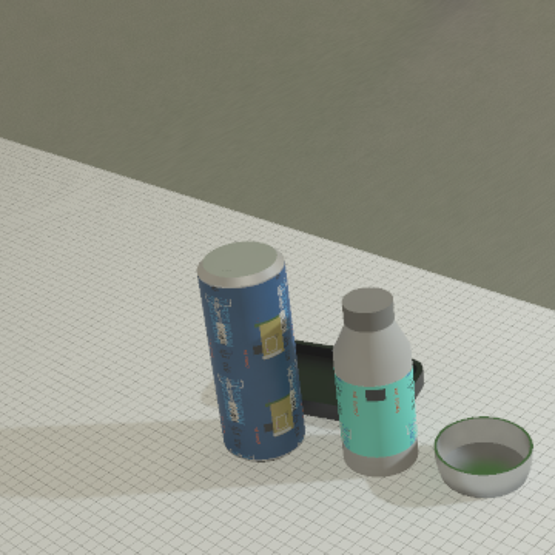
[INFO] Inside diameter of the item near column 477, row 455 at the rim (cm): 5.4 cm
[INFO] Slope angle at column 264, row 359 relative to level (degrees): 90°
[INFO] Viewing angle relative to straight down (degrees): 61°
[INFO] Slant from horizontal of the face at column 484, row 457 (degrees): 0°
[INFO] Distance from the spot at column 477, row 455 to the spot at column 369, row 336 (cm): 11.0 cm
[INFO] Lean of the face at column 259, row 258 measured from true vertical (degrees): 90°
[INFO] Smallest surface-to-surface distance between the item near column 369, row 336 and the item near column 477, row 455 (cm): 1.3 cm
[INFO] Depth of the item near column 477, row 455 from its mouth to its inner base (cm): 1.7 cm
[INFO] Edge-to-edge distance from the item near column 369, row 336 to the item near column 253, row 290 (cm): 2.7 cm
